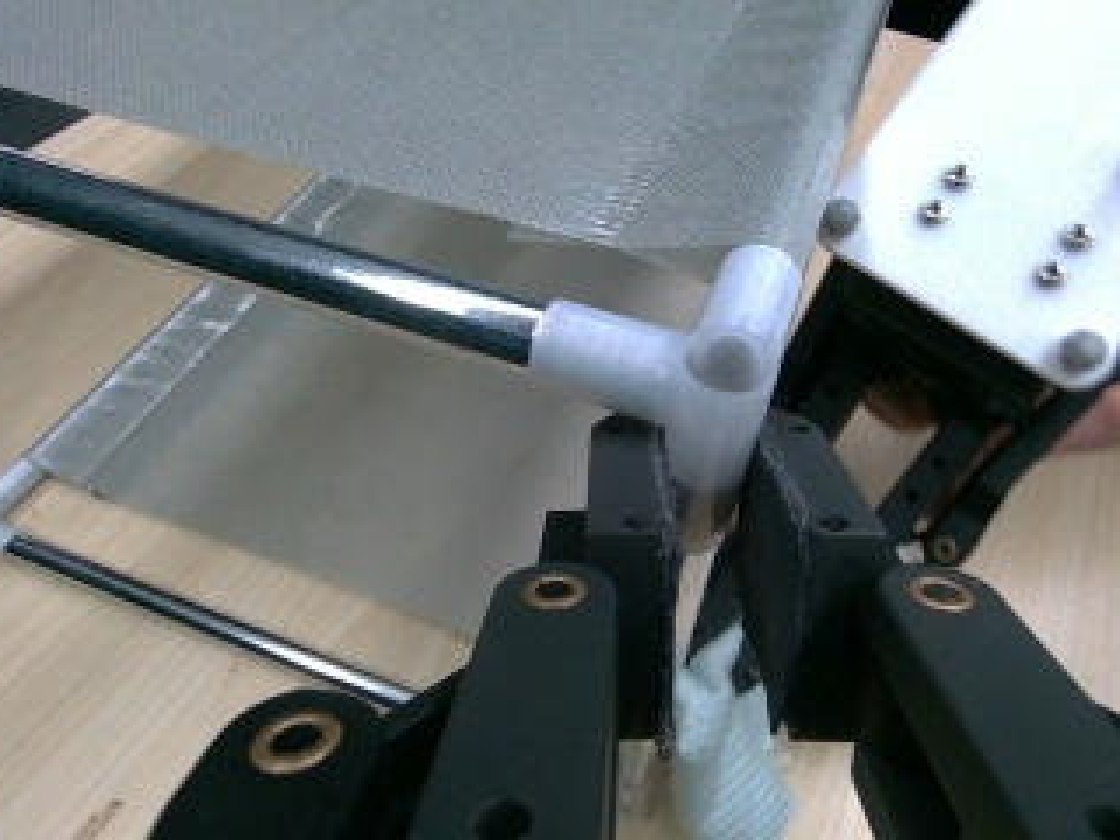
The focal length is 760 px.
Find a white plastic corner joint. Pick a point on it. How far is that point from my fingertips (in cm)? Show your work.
Where the fingertips would meet: at (698, 470), depth ~ 11.4 cm
White plastic corner joint: at (680, 379), depth ~ 9.3 cm
Forward = object depth - fingertip depth = 9.3 - 11.4 = -2.1 cm
Right of the fingertips ~ -0.4 cm
Down from the fingertips ~ -1.2 cm
Straight-line distance = sqrt(forward**2 + right**2 + down**2) = sqrt((-2.1)**2 + (-0.4)**2 + (-1.2)**2) = 2.5 cm
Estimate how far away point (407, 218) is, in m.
0.409
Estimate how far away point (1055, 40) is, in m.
0.124
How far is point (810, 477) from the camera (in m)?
0.087
